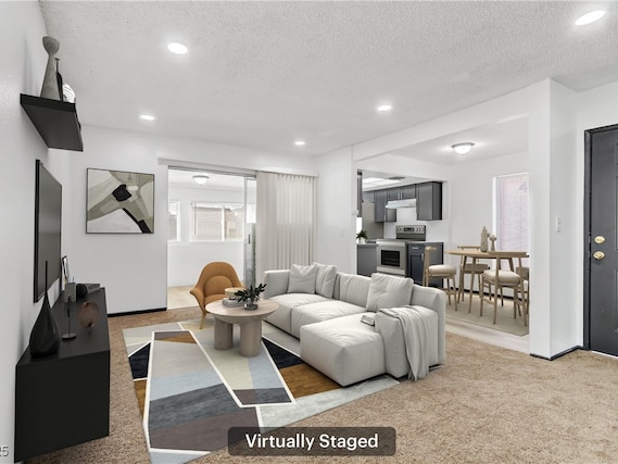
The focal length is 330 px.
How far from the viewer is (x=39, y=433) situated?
58.8 inches

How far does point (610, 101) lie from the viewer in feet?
11.0

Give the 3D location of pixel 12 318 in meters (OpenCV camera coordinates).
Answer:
(-1.36, 0.40, 1.46)

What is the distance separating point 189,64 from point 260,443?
2923 mm

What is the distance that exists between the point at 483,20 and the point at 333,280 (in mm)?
2985

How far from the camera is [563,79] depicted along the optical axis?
3254mm

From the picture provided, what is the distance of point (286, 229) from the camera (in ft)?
19.9

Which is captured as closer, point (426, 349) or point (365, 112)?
point (426, 349)

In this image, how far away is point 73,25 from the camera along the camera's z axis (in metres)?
2.25

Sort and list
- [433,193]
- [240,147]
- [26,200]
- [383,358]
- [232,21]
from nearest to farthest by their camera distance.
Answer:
1. [26,200]
2. [232,21]
3. [383,358]
4. [240,147]
5. [433,193]

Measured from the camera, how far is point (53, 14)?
213 centimetres

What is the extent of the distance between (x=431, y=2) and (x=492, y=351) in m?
3.13

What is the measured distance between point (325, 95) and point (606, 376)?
11.8 ft

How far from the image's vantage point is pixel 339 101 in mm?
3740

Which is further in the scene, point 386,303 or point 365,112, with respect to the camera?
point 365,112

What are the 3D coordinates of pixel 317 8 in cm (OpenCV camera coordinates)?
(5, -145, 215)

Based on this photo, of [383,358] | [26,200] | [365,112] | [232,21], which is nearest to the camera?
[26,200]

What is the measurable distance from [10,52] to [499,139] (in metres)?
5.48

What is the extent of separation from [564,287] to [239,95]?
12.6 ft

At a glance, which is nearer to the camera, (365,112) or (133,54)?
(133,54)

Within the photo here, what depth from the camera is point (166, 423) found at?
2038 mm

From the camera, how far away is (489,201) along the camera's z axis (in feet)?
21.0

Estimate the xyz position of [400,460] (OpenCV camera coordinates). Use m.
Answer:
(0.48, 1.20, 1.77)
